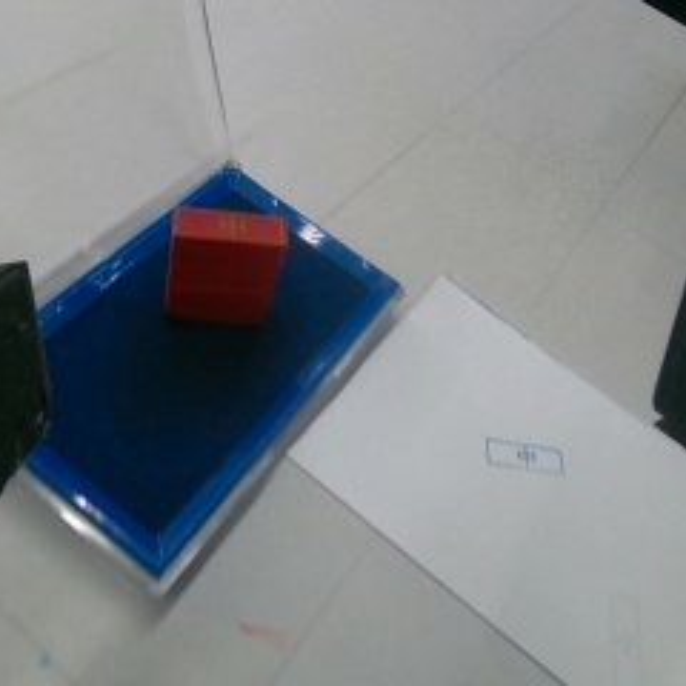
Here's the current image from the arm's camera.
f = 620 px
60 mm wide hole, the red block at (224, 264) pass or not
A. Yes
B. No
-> A
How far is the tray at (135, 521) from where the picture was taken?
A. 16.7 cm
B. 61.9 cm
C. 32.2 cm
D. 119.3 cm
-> A
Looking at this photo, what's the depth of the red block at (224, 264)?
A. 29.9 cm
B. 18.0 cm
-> B
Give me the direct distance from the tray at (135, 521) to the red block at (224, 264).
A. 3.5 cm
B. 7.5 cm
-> B
